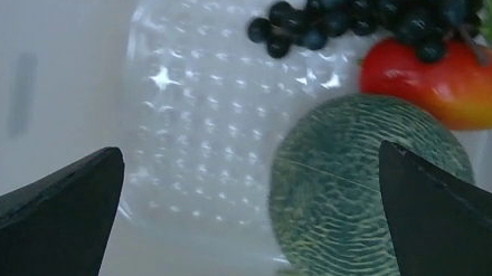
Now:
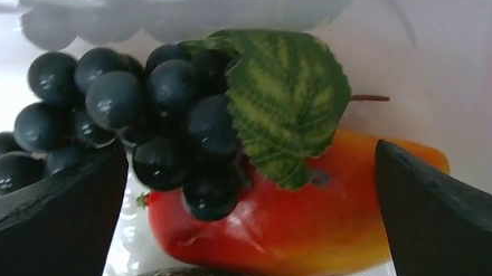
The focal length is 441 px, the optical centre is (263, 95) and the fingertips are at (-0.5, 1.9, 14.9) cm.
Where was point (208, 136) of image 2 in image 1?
[452, 17]
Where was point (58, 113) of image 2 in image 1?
out of view
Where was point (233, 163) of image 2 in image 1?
[443, 39]
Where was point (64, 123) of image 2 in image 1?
out of view
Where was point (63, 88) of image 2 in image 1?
out of view
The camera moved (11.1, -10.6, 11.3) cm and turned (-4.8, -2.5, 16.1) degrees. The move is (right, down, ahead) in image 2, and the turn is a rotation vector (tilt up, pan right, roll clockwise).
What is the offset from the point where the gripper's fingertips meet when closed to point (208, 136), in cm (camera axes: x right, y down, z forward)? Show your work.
Match in image 1: (452, 17)
Lens distortion: small
Corrected for the turn = (452, 17) rotated by (4.8, 2.5, -16.1) degrees = (444, -78)
Parallax in x = 444 - 208 = 236 px
Pixels from centre = 444 - 263 = 181 px
Depth = (focal length * move right - pixels from centre * move ahead) / parallax = (441 * 11.1 - 181 * 11.3) / 236 = (4895.1 - 2045.3) / 236 = 2849.8 / 236 = 12.1 cm
Right of the camera = (x - centre x) * depth / focal length = (208 - 263) * 12.1 / 441 = -1.5 cm
Down from the camera = (y - centre y) * depth / focal length = (136 - 95) * 12.1 / 441 = 1.1 cm
Offset = (right, down, depth) - fingertips = (-1.5, 1.1, 12.1) - (-0.5, 1.9, 14.9) = (-1.0, -0.8, -2.8) cm
If I closed now, would that point be between the fingertips? no
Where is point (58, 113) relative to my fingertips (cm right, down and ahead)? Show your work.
Match in image 1: out of view, so can't triangulate
Depth by eye ~ 14.7 cm
Right of the camera = (x - centre x) * depth / focal length = (58 - 263) * 14.7 / 441 = -6.8 cm
Down from the camera = (y - centre y) * depth / focal length = (113 - 95) * 14.7 / 441 = 0.6 cm
Offset = (right, down, depth) - fingertips = (-6.8, 0.6, 14.7) - (-0.5, 1.9, 14.9) = (-6.3, -1.3, -0.2) cm
If I closed now, would that point be between the fingertips? no
